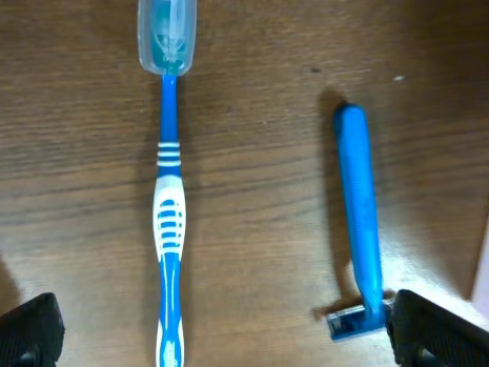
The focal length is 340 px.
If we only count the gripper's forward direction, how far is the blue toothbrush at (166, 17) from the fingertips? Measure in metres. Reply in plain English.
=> The blue toothbrush at (166, 17) lies ahead of the gripper tips, along the gripper axis, by 0.049 m.
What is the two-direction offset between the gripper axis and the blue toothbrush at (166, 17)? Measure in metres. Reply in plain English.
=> To line the gripper up with the blue toothbrush at (166, 17) in its own frame, it should move 0.019 m to the left and 0.074 m up.
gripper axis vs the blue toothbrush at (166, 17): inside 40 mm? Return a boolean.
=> false
